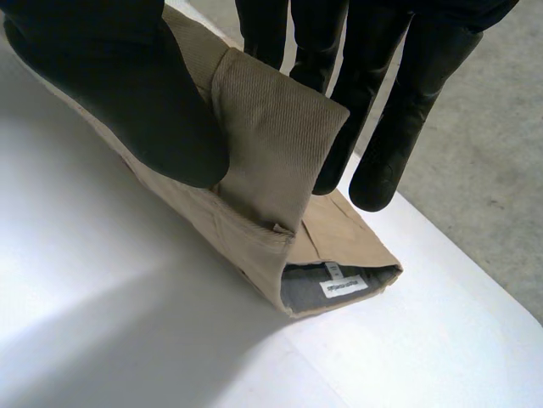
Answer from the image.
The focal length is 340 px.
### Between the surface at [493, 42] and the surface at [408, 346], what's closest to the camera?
surface at [408, 346]

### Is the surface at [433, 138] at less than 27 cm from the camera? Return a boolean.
False

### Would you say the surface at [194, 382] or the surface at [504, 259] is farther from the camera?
surface at [504, 259]

